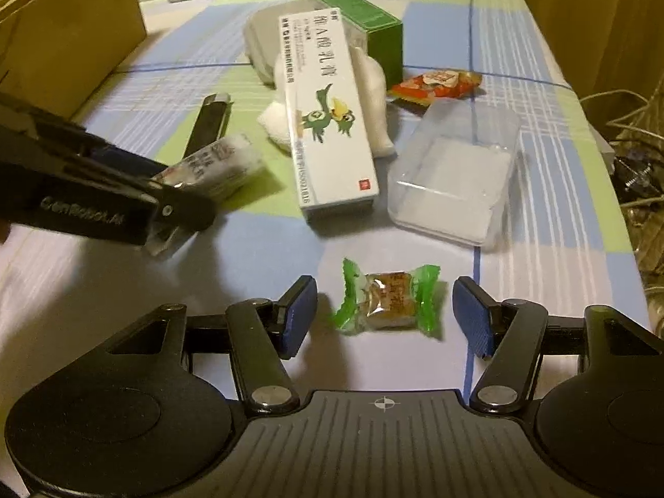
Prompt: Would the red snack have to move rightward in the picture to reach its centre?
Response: no

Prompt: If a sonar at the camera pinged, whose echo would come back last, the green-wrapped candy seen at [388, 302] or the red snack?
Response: the red snack

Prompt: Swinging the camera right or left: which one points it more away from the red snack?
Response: left

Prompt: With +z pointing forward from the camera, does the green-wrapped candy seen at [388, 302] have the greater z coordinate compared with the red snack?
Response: no

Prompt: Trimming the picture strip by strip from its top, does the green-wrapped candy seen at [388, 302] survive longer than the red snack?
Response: yes

